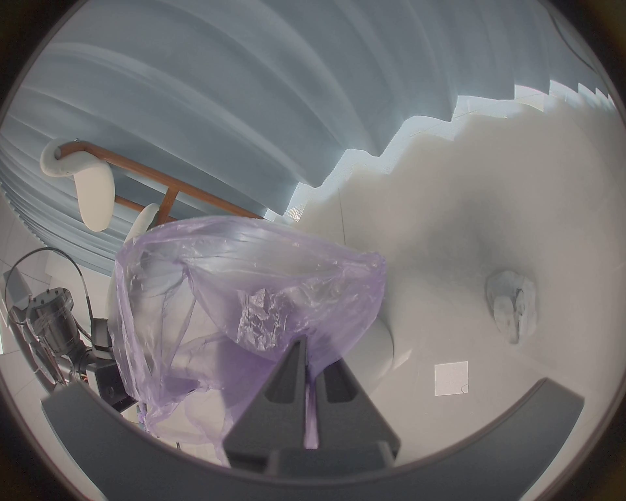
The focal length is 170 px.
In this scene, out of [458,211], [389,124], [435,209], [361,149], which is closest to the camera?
[458,211]

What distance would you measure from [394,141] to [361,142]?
0.408ft

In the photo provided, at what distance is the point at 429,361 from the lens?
0.223 m

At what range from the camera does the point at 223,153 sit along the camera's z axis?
16.04 inches

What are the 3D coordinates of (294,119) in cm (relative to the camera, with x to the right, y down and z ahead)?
(-4.2, -32.5, 34.9)

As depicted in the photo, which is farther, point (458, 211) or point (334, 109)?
point (334, 109)

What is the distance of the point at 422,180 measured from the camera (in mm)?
327

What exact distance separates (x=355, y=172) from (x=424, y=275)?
35.4 centimetres

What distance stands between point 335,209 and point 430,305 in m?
0.348

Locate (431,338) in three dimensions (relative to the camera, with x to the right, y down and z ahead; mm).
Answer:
(208, 149, 237)

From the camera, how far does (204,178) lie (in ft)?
1.389

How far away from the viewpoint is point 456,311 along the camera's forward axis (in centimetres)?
22.2

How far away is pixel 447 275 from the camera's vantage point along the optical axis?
25.0 cm

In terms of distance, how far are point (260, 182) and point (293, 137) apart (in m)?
0.192

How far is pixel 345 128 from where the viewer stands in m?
0.366

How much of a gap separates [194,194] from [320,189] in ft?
1.281

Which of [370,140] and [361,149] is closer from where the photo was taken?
[370,140]

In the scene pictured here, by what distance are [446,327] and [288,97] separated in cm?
57.6

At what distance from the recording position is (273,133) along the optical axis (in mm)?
345

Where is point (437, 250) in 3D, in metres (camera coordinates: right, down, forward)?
(0.237, -0.004, 0.274)

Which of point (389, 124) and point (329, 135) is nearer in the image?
point (389, 124)

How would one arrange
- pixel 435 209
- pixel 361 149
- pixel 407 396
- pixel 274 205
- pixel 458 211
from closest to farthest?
pixel 407 396
pixel 458 211
pixel 435 209
pixel 361 149
pixel 274 205

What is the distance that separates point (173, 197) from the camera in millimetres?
351
